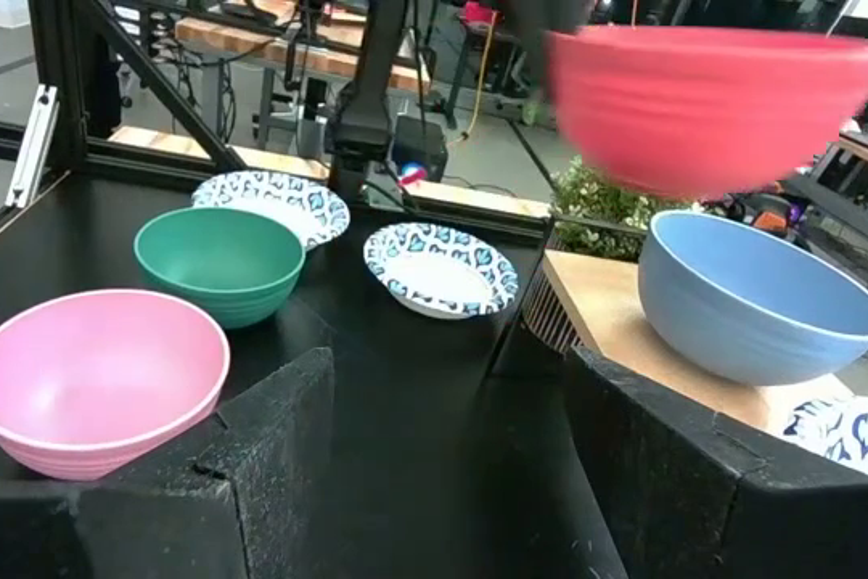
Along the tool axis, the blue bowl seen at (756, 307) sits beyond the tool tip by 7 inches.
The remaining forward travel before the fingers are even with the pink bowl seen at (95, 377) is 10 inches.
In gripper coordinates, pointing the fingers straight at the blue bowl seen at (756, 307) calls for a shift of 7 inches to the right and 2 inches down.
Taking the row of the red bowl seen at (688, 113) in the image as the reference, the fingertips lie below it.
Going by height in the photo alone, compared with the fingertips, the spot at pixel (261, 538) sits lower.
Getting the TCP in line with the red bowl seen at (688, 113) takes 4 inches to the right and 2 inches up.
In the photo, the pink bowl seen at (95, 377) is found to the left of the gripper.
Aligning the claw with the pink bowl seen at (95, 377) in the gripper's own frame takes 10 inches to the left and 6 inches down.
